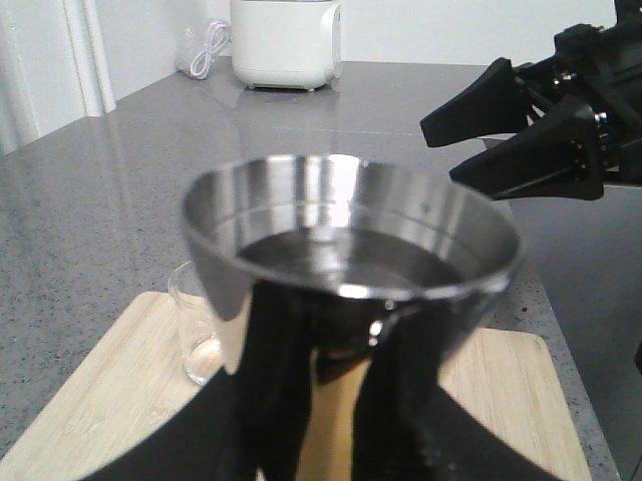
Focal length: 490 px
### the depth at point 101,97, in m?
It's about 0.817 m away.

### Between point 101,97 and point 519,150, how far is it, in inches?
My estimate is 29.3 in.

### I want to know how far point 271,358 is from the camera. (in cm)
Close to 5.5 cm.

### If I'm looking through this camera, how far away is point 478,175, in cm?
Its depth is about 26.7 cm.

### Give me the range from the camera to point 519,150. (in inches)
About 10.1 in from the camera.

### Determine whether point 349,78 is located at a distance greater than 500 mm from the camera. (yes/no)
yes

